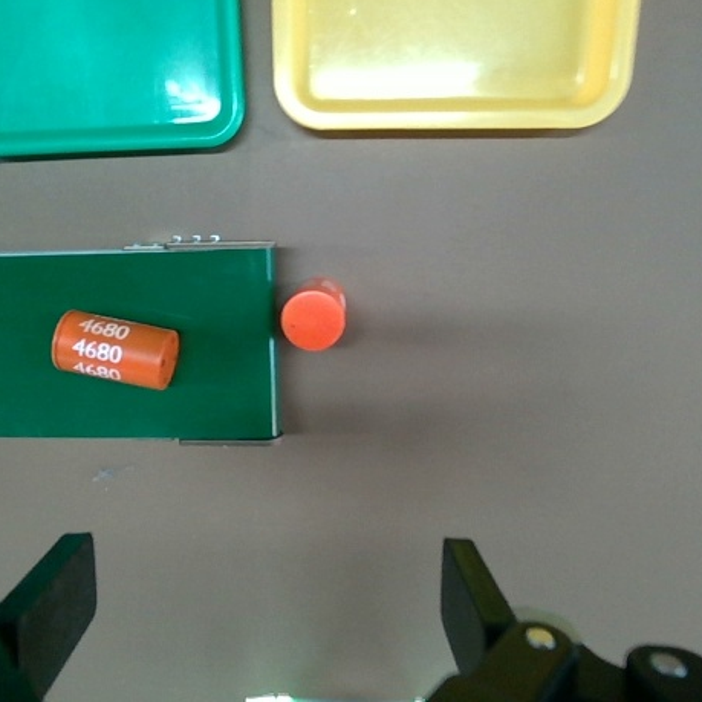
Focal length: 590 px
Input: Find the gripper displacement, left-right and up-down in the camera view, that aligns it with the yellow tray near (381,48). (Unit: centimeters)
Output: 6.8 to the right / 25.2 up
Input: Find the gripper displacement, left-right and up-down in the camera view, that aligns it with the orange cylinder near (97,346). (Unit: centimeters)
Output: 14.5 to the left / 2.2 up
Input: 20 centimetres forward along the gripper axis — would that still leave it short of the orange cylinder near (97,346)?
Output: Yes.
